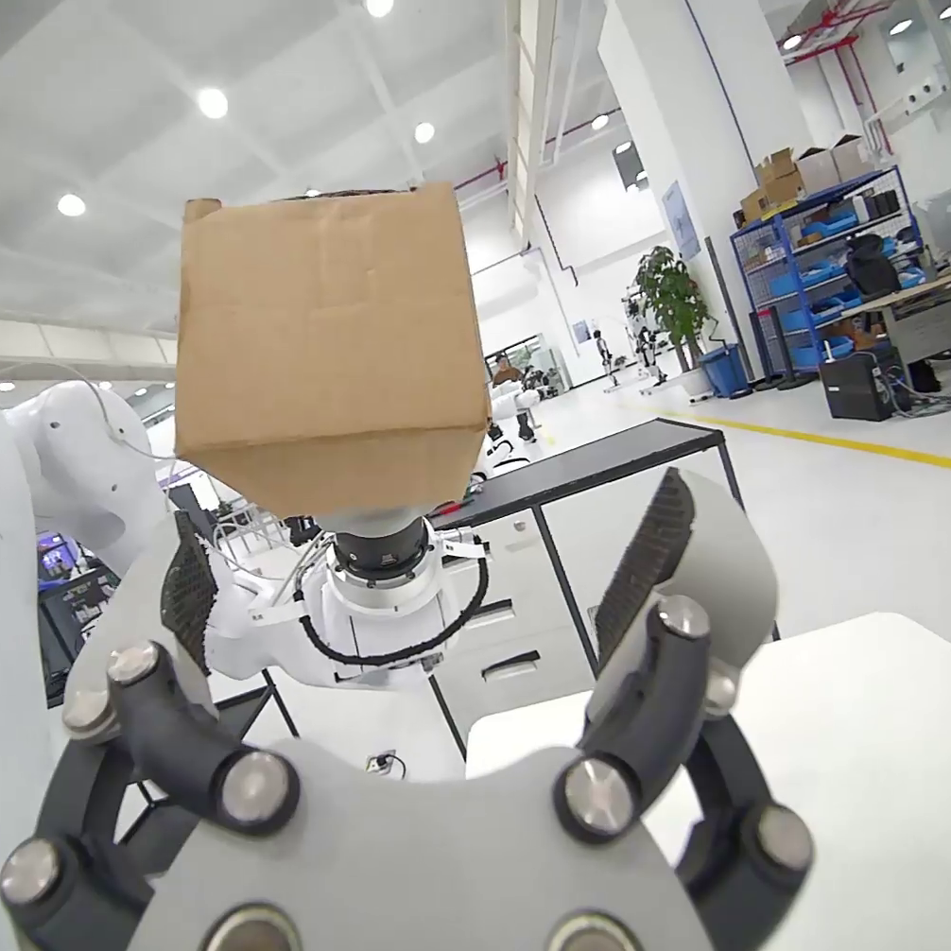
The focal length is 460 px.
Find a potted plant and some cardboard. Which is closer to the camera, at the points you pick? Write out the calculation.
Potted plant: at (666, 285), depth ≈ 461.5 cm
Cardboard: at (330, 369), depth ≈ 11.3 cm
Comparison: 11.3 < 461.5
Closer: cardboard
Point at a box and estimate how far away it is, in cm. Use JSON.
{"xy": [852, 154], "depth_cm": 352.8}
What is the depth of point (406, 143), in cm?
562.6
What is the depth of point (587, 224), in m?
6.383
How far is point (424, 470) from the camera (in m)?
0.133
